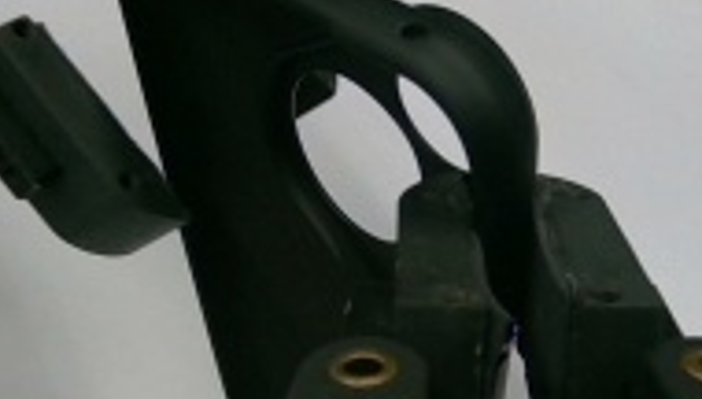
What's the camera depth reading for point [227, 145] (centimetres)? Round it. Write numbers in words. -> fourteen centimetres
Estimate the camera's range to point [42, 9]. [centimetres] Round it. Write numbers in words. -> forty-three centimetres
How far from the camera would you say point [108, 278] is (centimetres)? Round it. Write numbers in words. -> thirty-one centimetres
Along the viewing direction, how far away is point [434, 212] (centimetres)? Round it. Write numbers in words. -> ten centimetres
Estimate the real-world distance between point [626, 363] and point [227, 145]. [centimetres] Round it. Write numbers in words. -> eight centimetres
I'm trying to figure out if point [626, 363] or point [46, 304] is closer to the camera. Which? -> point [626, 363]
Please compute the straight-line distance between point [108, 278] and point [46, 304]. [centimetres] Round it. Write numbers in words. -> two centimetres
